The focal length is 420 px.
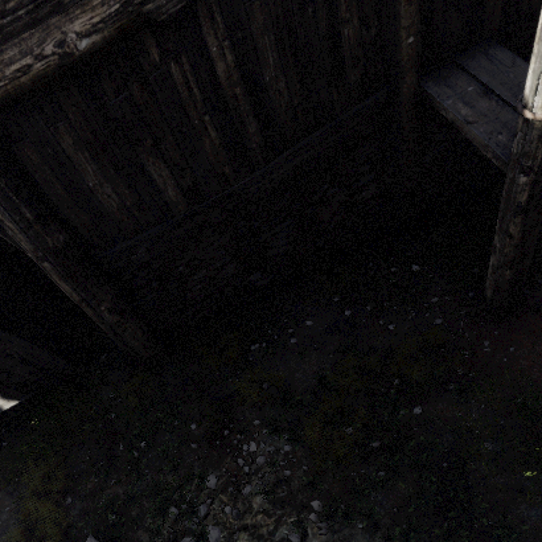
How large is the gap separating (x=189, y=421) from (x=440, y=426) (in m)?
3.63

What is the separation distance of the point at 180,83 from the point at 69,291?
3003 millimetres

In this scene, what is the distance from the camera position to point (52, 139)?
4665 millimetres

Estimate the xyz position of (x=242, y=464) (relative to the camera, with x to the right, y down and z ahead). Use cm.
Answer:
(-42, 279, 571)

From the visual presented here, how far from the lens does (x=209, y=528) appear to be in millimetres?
5253

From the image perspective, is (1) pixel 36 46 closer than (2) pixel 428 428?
Yes

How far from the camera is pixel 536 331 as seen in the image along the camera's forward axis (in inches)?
239

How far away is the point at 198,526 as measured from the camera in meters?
5.33

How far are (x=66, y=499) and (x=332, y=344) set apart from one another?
4.90 m

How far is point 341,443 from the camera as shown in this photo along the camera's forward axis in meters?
5.43

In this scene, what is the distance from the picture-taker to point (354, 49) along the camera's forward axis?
17.8 ft

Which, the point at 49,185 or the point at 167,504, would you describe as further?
the point at 167,504

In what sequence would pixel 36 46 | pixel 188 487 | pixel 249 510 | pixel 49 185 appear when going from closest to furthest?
pixel 36 46, pixel 49 185, pixel 249 510, pixel 188 487

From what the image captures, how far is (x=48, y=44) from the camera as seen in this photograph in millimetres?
4054

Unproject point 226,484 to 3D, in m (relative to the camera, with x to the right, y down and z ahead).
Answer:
(-0.64, 3.06, 5.62)

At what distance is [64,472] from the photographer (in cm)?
617

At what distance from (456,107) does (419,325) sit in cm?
290

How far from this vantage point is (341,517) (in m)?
4.96

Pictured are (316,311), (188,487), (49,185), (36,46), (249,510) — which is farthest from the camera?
(316,311)

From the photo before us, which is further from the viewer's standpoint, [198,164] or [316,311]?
[316,311]

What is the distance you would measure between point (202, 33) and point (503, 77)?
137 inches

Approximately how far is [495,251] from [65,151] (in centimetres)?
521

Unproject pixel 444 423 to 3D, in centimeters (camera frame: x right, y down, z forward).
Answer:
(226, 205, 556)
